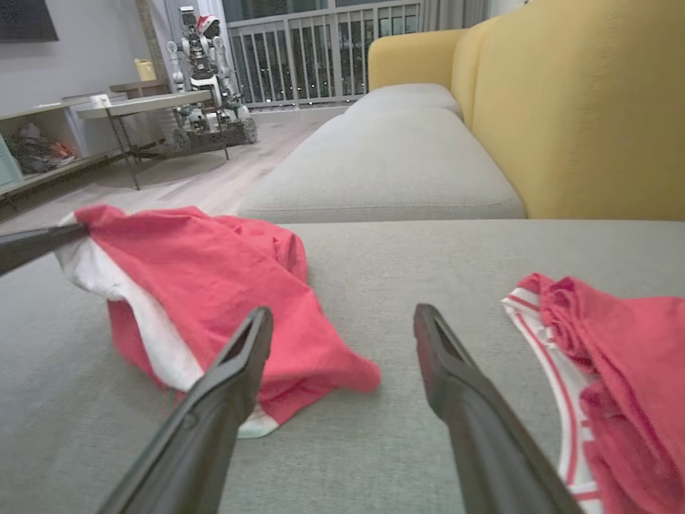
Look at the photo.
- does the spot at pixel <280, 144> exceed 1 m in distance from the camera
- yes
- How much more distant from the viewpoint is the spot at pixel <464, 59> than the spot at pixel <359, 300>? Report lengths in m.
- Around 1.5 m deeper.
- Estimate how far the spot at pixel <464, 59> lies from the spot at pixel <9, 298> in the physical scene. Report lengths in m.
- My estimate is 2.1 m.
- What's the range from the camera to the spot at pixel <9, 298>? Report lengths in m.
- Depth: 0.4 m.
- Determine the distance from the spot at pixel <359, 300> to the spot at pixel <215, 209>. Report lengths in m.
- My estimate is 1.6 m.
